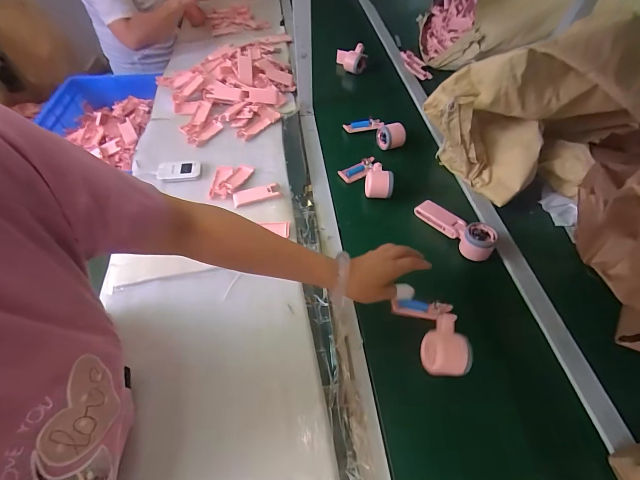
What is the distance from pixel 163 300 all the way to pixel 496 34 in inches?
42.96

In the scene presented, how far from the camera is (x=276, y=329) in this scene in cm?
52.3

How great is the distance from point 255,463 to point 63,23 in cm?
131.2

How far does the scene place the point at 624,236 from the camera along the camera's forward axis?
0.512 meters

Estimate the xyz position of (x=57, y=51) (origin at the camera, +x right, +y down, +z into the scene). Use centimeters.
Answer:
(-84.2, -60.2, 101.5)

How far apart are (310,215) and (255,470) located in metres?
0.443

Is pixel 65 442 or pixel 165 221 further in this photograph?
pixel 165 221

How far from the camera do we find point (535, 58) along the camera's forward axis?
0.540 metres

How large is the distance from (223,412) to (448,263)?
0.482m

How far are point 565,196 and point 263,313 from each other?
2.238 feet

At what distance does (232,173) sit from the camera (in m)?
0.720

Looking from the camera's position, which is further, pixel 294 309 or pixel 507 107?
pixel 507 107

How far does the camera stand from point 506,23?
0.874 m

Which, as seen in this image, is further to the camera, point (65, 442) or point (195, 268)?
point (195, 268)

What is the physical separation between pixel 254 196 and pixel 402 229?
0.335 m

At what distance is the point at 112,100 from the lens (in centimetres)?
106.2

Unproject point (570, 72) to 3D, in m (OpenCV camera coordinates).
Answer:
(0.447, -0.298, 0.565)

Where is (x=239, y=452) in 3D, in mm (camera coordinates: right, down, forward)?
(-109, 289, 430)

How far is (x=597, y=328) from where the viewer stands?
0.640 m

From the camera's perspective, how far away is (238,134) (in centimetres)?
82.3

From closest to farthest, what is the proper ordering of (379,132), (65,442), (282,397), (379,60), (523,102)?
(65,442) → (282,397) → (523,102) → (379,132) → (379,60)

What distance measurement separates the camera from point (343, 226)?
30.34 inches

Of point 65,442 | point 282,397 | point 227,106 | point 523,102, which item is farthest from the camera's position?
point 227,106
